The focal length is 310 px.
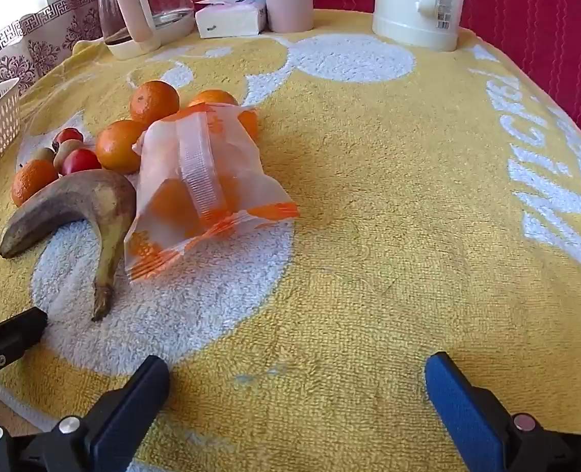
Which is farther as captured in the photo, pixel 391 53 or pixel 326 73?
pixel 391 53

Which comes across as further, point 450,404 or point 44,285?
point 44,285

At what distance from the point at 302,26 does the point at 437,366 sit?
1.419ft

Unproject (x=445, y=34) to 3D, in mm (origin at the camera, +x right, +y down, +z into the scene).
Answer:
(201, -274, 317)

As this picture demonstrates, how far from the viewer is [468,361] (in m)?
0.100

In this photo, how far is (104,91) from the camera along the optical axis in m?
0.286

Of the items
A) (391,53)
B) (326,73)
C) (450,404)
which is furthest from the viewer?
(391,53)

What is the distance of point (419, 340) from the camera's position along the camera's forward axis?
0.108 m

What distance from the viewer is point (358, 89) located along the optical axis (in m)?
0.236

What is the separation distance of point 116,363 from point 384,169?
6.53 inches

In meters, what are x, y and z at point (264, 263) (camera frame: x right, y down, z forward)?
(-0.011, 0.012, 0.135)

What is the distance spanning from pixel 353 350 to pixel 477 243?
8.5 centimetres

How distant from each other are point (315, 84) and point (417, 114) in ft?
0.289

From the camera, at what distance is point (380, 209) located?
0.151 metres

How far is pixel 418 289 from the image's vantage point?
0.123m

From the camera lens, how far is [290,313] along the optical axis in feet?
0.394

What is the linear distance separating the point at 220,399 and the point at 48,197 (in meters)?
0.156

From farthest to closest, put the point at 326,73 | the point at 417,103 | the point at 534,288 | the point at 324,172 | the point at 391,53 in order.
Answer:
the point at 391,53 → the point at 326,73 → the point at 417,103 → the point at 324,172 → the point at 534,288

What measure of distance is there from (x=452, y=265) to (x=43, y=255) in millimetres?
227

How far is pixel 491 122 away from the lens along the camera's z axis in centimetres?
20.9

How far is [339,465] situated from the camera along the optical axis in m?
0.080

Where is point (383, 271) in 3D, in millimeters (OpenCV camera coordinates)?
(39, 15, 129)
